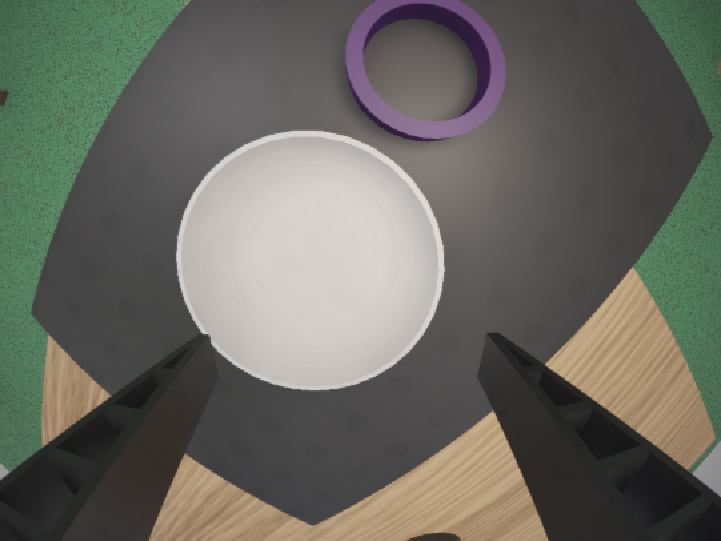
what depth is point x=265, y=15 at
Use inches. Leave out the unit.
6.9
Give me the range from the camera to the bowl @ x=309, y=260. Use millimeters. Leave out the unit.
220
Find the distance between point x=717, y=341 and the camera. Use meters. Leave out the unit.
1.411
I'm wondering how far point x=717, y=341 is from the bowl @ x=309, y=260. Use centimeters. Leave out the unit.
286.0
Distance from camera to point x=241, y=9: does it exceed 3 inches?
yes
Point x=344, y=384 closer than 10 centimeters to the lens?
no
